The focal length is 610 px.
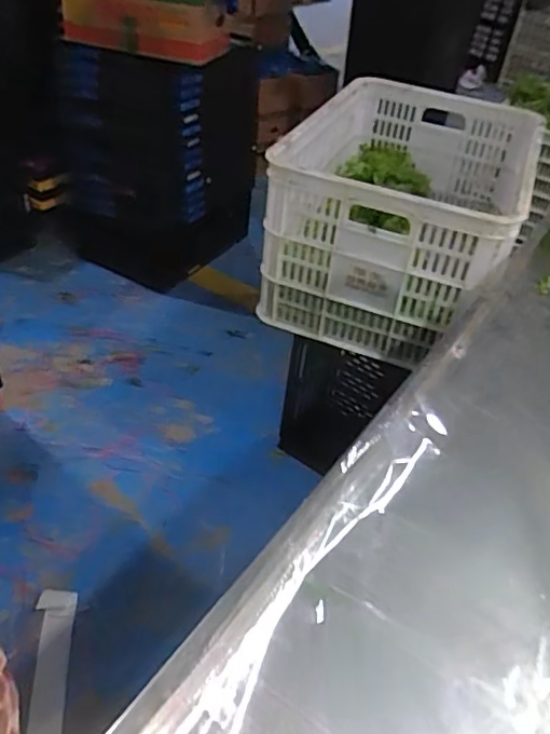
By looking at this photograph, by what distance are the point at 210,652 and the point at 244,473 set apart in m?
1.25

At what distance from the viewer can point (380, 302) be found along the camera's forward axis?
1048 millimetres

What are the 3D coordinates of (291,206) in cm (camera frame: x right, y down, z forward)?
(2.8, -26.4, 100.6)

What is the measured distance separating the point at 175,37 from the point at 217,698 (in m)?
1.71

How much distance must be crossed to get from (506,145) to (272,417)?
924 mm

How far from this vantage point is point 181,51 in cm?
172.3

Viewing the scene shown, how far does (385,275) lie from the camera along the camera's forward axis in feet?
3.32

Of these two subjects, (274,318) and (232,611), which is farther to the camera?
(274,318)

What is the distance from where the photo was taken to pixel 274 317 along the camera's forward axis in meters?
1.17

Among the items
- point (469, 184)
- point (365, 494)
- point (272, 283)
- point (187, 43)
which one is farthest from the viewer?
point (187, 43)

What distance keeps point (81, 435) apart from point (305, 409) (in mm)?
637

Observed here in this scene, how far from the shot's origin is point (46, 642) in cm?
125.7

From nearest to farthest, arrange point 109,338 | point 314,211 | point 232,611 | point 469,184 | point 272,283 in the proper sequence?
point 232,611 < point 314,211 < point 272,283 < point 469,184 < point 109,338

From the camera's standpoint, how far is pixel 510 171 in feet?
4.49

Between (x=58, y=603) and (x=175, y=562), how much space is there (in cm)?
28.4

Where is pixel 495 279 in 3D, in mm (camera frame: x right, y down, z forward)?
(343, -137, 946)

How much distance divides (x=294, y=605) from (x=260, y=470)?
1208mm

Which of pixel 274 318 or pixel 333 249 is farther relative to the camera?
pixel 274 318

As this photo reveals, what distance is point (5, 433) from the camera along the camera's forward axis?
1.68 meters

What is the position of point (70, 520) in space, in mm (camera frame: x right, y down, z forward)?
(-501, 377, 1493)

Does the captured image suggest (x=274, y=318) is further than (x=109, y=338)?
No

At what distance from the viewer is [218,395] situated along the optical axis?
183.7 cm

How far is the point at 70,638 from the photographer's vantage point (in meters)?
1.27
